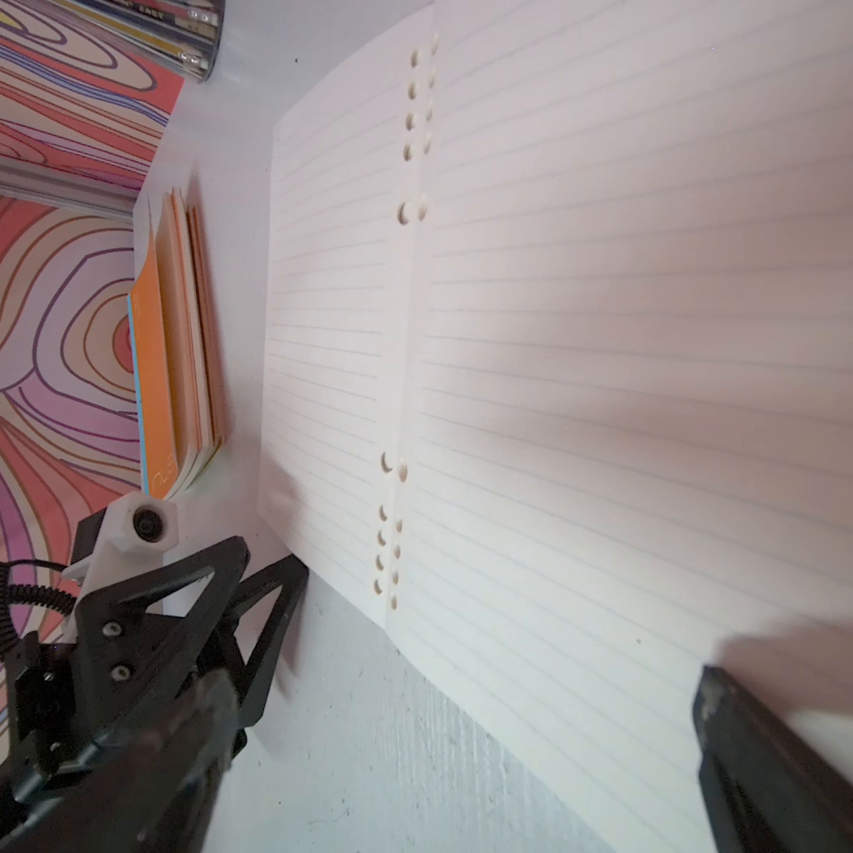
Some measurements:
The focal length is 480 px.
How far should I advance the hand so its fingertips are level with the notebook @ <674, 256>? 4.2cm
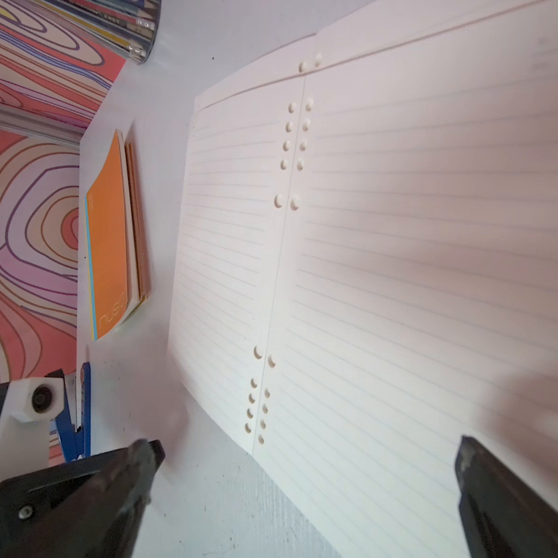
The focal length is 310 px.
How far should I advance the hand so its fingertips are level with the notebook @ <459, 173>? 5.8cm
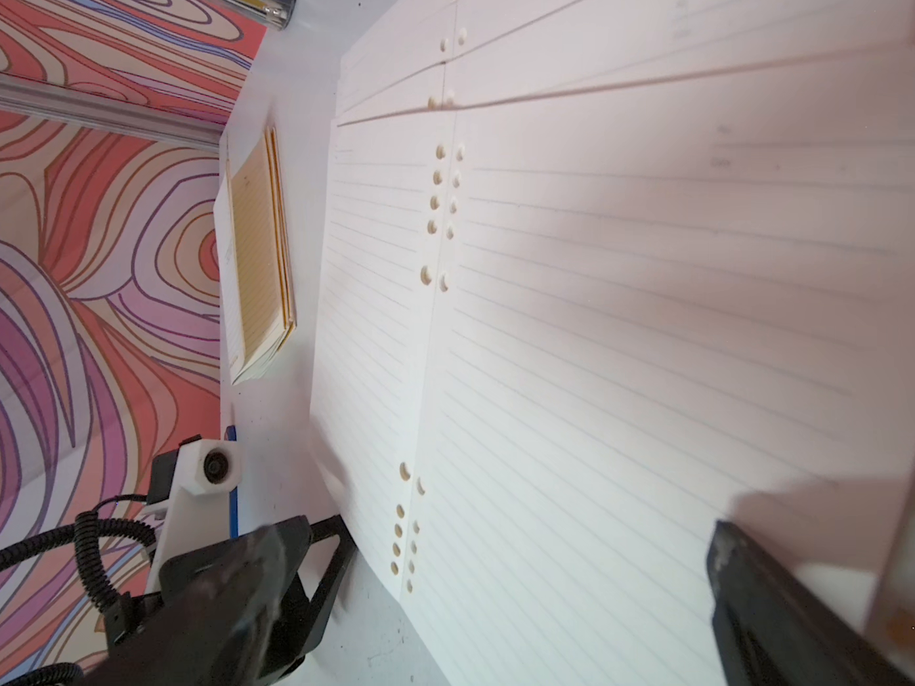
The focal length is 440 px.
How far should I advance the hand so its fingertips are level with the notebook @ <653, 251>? 4.8cm
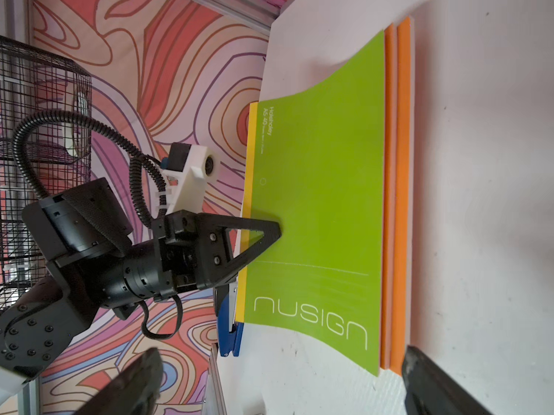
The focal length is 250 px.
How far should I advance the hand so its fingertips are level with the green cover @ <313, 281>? 11.1cm
